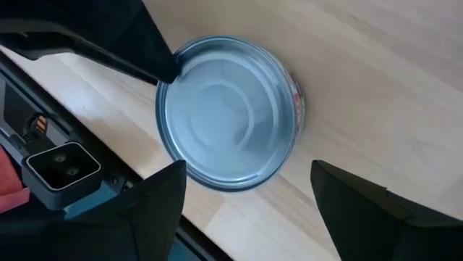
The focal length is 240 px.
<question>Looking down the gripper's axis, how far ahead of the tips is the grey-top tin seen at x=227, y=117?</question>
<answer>2.8 cm</answer>
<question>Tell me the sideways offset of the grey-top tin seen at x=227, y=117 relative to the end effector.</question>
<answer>Left: 1.2 cm</answer>
